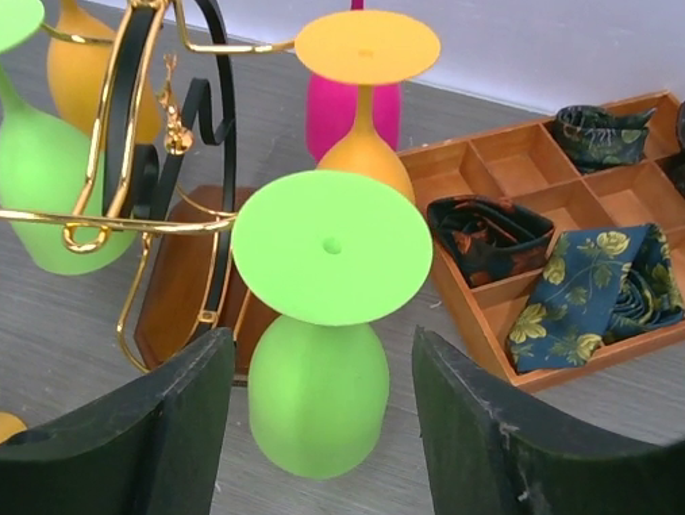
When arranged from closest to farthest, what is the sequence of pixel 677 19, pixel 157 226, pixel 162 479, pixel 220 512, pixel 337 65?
1. pixel 162 479
2. pixel 157 226
3. pixel 337 65
4. pixel 220 512
5. pixel 677 19

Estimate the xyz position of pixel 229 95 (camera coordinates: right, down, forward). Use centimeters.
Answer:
(-9.5, -13.6, 44.7)

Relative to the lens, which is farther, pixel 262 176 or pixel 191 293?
pixel 262 176

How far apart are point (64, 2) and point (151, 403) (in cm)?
39.7

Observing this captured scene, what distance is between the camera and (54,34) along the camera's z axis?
0.283 m

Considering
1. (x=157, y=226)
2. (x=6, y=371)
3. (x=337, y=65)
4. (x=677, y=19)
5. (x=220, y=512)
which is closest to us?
(x=157, y=226)

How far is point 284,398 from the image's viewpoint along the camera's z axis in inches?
10.08

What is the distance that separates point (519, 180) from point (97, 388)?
0.471m

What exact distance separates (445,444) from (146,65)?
0.209 m

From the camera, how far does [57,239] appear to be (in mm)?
342

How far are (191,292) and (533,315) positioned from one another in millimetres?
302

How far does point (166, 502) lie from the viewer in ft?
0.293

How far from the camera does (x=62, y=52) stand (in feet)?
1.313

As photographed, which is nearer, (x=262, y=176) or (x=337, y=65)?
(x=337, y=65)

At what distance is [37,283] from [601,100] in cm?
66.2

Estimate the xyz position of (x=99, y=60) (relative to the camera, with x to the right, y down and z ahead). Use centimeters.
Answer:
(-18.7, -15.1, 40.5)

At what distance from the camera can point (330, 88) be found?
0.416m

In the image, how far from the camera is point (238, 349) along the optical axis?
45.9 cm

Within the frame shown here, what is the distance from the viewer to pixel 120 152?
9.10 inches

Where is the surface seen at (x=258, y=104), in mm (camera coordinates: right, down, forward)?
(-102, -186, 650)

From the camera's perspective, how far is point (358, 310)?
0.181m

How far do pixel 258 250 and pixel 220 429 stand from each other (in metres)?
0.076
